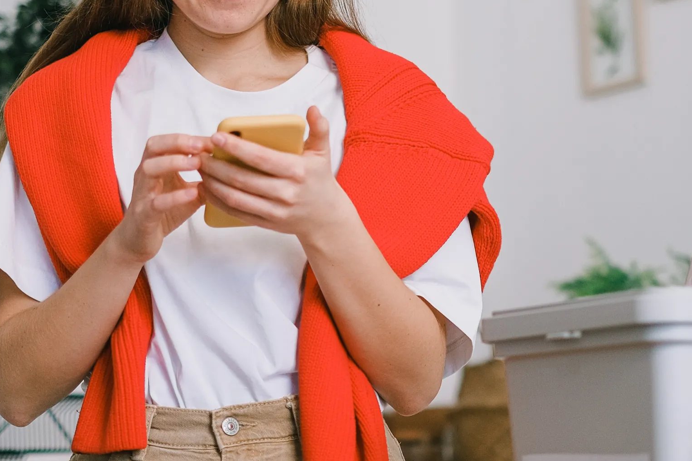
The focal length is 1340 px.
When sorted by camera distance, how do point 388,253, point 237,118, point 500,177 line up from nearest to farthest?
point 237,118, point 388,253, point 500,177

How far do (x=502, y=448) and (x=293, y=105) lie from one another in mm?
1650

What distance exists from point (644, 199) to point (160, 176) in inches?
83.5

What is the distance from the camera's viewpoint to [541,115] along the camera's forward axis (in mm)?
3185

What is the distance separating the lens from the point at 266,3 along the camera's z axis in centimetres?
110

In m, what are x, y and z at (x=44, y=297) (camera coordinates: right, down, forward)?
(-0.24, 0.05, 1.09)

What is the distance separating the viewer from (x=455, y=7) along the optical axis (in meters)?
3.48

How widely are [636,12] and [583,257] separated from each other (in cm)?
55

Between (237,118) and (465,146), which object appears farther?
(465,146)

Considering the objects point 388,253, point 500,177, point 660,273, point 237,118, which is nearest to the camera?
point 237,118

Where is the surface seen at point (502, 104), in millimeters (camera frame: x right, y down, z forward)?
(385, -309, 3293)

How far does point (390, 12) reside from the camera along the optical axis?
3385 millimetres

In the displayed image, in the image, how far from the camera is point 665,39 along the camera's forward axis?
9.50 feet

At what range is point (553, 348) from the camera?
0.95m

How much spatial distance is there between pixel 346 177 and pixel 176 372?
0.67ft

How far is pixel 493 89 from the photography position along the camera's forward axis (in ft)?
10.9

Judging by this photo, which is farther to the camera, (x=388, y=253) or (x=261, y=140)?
(x=388, y=253)

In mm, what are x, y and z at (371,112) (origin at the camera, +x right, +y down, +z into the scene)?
(21, -98, 1106)

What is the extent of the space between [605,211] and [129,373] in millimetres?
2113

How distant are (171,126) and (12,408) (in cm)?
26

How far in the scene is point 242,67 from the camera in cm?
116

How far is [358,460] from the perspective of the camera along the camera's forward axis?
1.04m
